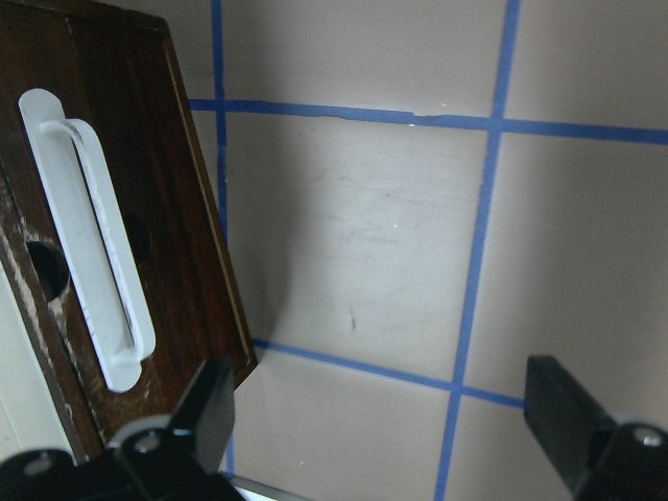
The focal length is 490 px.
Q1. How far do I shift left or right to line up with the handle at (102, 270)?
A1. Left by 17.2 cm.

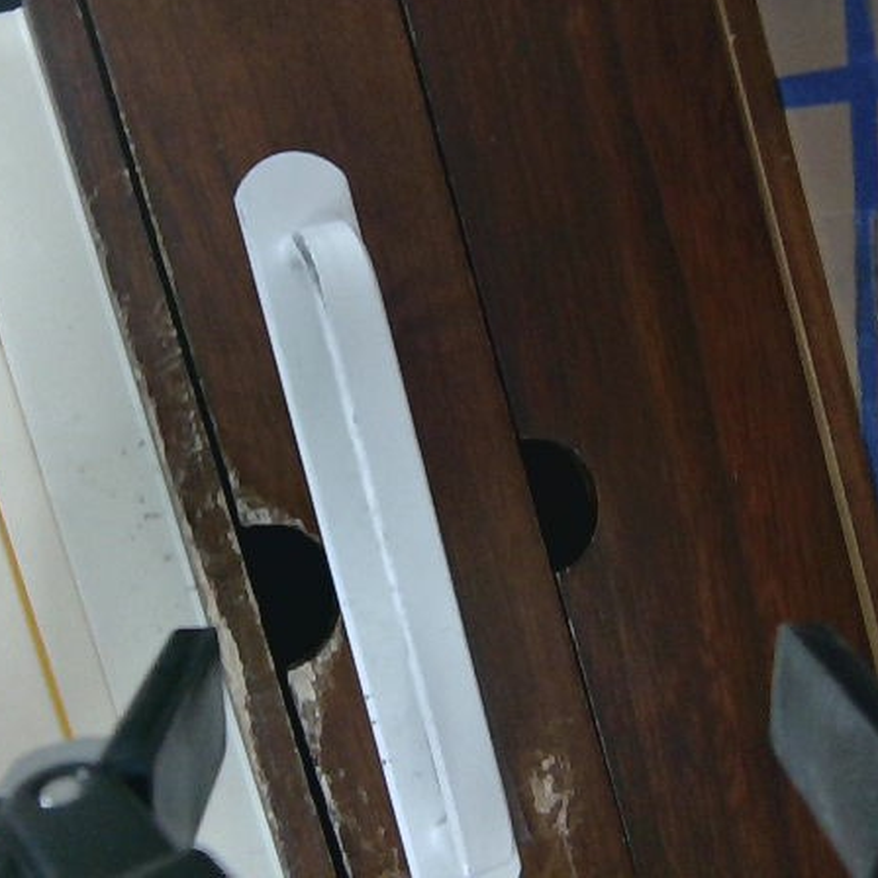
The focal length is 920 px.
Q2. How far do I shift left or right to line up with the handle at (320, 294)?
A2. Left by 3.7 cm.

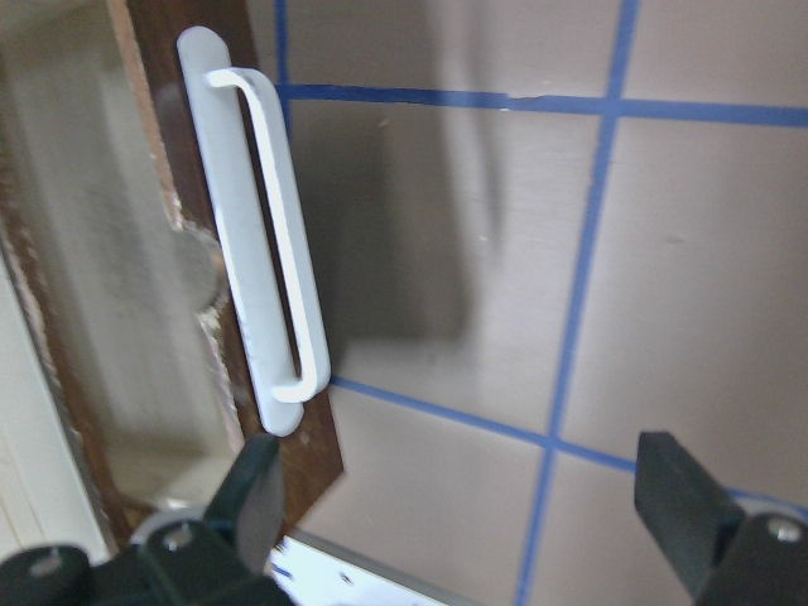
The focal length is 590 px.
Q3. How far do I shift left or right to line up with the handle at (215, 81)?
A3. Left by 10.5 cm.

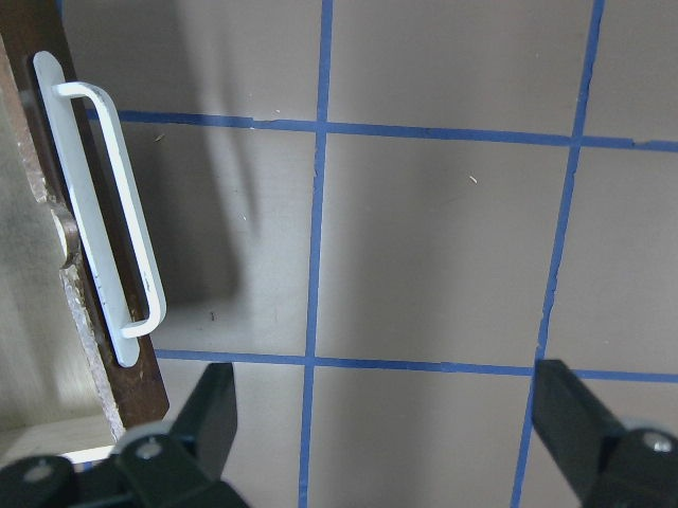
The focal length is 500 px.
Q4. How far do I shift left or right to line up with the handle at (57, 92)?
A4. Left by 19.1 cm.

